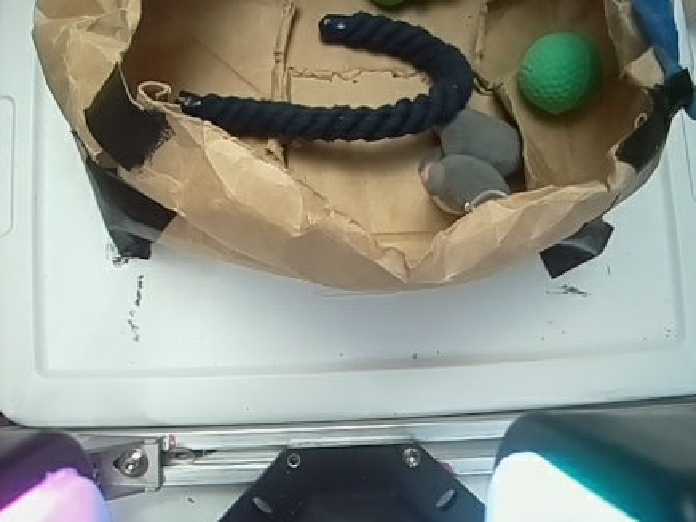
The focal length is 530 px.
Input: So how far away from us is the point at 407,299 in this picture (cm)?
Output: 29 cm.
Input: What's the range from the camera to the point at 227,302 (cm)?
Output: 28 cm.
Input: I need to know which of the point at 259,233 and the point at 264,367 is farther from the camera.
Output: The point at 264,367.
Input: Which is the closer of the two, the point at 93,331 or the point at 363,270?
Output: The point at 363,270.
